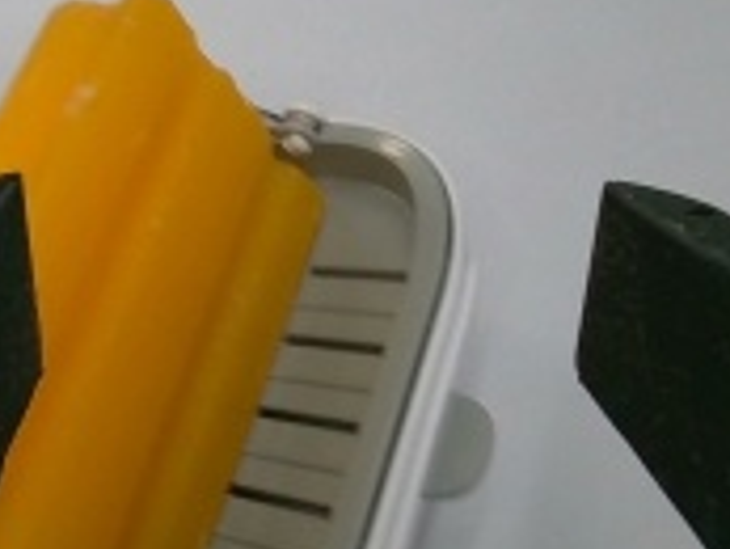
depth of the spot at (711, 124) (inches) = 11
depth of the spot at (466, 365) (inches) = 9
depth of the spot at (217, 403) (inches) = 7
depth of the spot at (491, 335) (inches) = 9
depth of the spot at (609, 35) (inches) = 11
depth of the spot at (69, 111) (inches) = 6
